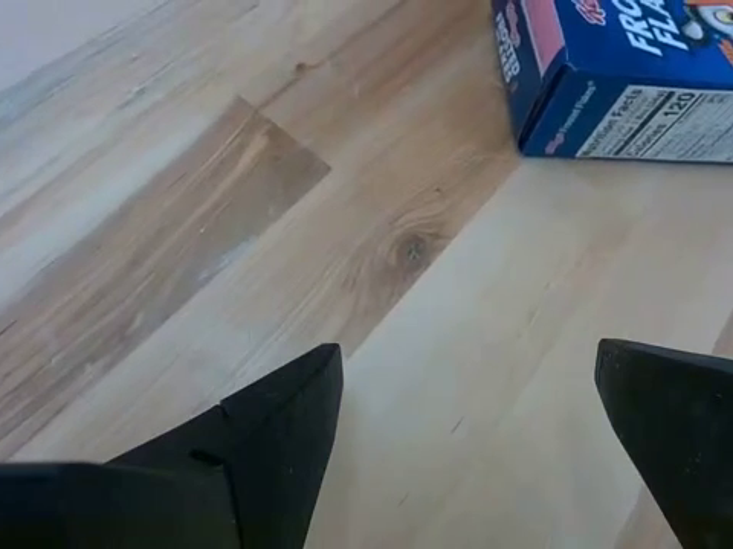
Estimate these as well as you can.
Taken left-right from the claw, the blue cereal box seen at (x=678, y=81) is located 6.5 cm to the right.
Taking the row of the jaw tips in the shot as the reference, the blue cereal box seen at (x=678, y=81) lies above it.
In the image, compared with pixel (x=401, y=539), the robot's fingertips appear higher.
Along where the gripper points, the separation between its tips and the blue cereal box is 5.8 cm.
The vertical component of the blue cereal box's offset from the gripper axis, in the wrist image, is 6.1 cm up.
